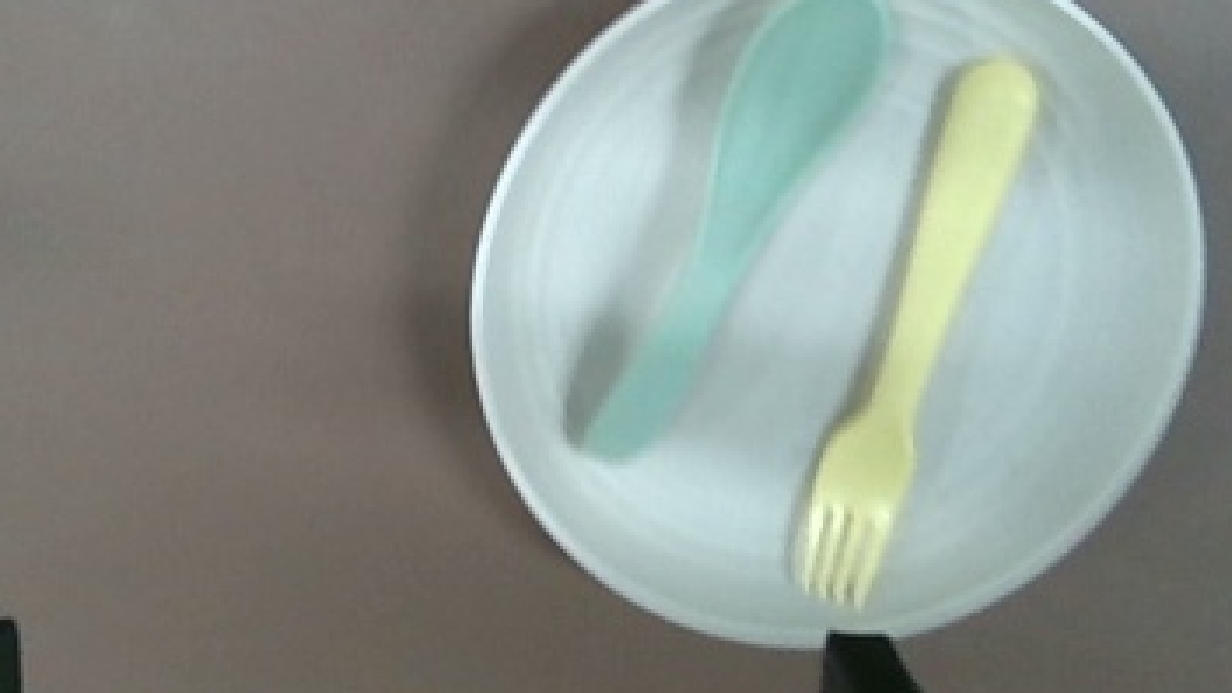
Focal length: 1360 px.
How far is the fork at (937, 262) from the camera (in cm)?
39.1
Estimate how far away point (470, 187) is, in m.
0.374
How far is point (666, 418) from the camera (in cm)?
38.9
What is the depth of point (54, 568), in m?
0.393
